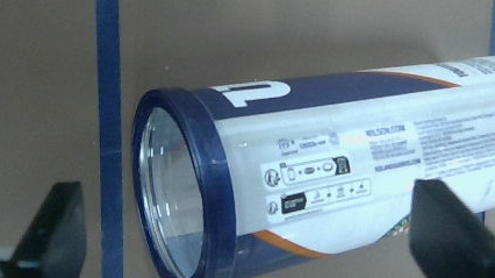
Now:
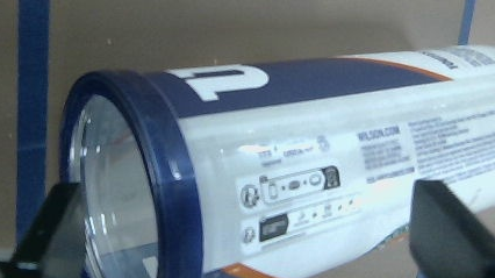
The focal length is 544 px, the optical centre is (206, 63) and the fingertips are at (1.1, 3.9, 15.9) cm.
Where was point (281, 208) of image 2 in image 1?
[299, 188]
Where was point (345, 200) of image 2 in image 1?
[356, 184]
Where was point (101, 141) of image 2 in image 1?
[164, 144]
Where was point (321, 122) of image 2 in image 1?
[333, 122]
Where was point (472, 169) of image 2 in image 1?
[480, 162]
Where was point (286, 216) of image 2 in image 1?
[304, 195]
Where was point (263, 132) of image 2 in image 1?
[282, 129]
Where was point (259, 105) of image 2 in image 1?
[281, 109]
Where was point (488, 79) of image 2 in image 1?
out of view
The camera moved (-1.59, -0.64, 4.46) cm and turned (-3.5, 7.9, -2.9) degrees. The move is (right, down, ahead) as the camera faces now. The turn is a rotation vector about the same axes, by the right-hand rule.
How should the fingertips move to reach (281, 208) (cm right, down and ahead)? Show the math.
Match in image 1: (299, 188)
Lens distortion: small
Corrected for the turn = (299, 188) rotated by (3.5, -7.9, 2.9) degrees = (217, 155)
Disparity in x = 217 - 281 = -64 px
Pixels from centre = 217 - 206 = 11 px
Depth = (focal length * move right - pixels from centre * move ahead) / disparity = (544 * (-1.59) - 11 * 4.46) / (-64) = (-864.96 - 49.06) / (-64) = -914.02 / (-64) = 14.3 cm
Right of the camera = (x - centre x) * depth / focal length = (281 - 206) * 14.3 / 544 = 2.0 cm
Down from the camera = (y - centre y) * depth / focal length = (208 - 63) * 14.3 / 544 = 3.8 cm
From the fingertips = (right, down, depth) - fingertips = (2.0, 3.8, 14.3) - (1.1, 3.9, 15.9) = (0.9, -0.1, -1.6) cm
Between the fingers? yes
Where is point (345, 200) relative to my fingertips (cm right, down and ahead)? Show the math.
Match in image 1: (356, 184)
Lens distortion: small
Corrected for the turn = (356, 184) rotated by (3.5, -7.9, 2.9) degrees = (271, 152)
Disparity in x = 271 - 345 = -74 px
Pixels from centre = 271 - 206 = 65 px
Depth = (focal length * move right - pixels from centre * move ahead) / disparity = (544 * (-1.59) - 65 * 4.46) / (-74) = (-864.96 - 289.9) / (-74) = -1154.86 / (-74) = 15.6 cm
Right of the camera = (x - centre x) * depth / focal length = (345 - 206) * 15.6 / 544 = 4.0 cm
Down from the camera = (y - centre y) * depth / focal length = (200 - 63) * 15.6 / 544 = 3.9 cm
From the fingertips = (right, down, depth) - fingertips = (4.0, 3.9, 15.6) - (1.1, 3.9, 15.9) = (2.9, 0.0, -0.3) cm
Between the fingers? maybe
